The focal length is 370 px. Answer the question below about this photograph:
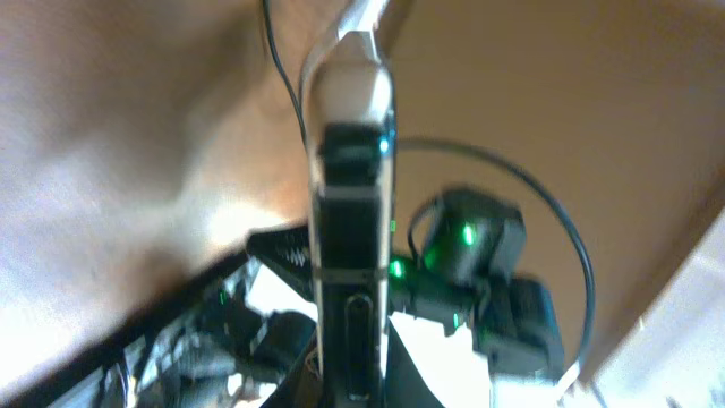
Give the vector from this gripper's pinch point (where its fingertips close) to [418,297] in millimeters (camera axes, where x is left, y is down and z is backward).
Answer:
(-47, 43, -211)

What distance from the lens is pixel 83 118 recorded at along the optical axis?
0.185 metres

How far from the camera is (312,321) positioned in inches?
16.93

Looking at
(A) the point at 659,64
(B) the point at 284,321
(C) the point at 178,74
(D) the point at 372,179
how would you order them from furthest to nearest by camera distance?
(A) the point at 659,64
(B) the point at 284,321
(C) the point at 178,74
(D) the point at 372,179

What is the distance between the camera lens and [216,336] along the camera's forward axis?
40.9 centimetres

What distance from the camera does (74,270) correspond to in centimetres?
23.4

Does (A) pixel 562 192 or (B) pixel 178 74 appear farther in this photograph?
(A) pixel 562 192

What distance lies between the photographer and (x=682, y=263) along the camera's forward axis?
0.784 metres

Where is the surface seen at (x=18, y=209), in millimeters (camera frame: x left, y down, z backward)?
(167, 2, -177)

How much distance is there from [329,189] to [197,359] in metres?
0.426

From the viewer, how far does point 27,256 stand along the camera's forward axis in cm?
19.5

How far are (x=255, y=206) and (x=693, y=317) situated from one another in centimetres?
280.0

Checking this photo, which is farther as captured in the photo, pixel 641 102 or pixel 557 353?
pixel 641 102

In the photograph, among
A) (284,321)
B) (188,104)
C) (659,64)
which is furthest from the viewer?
(659,64)

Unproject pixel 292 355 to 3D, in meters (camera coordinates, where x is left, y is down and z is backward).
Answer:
(0.075, 0.160, -0.390)

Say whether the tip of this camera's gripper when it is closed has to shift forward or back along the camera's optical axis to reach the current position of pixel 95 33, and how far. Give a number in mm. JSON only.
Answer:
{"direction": "forward", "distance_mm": 74}

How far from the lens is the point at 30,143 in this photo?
0.545 feet

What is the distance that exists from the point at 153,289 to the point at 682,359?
3047 millimetres

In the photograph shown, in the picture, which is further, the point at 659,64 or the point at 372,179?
the point at 659,64

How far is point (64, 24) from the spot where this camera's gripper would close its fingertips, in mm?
178

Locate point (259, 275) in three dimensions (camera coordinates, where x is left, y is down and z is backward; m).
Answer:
(0.154, 0.106, -0.548)

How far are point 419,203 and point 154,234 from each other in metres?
0.659

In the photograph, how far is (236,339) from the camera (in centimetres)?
40.8

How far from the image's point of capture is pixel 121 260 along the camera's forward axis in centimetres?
27.7

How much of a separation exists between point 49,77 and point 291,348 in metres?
0.322

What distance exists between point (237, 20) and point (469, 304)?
28.2 centimetres

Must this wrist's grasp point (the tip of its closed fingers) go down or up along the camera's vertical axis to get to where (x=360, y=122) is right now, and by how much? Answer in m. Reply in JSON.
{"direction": "up", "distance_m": 0.044}
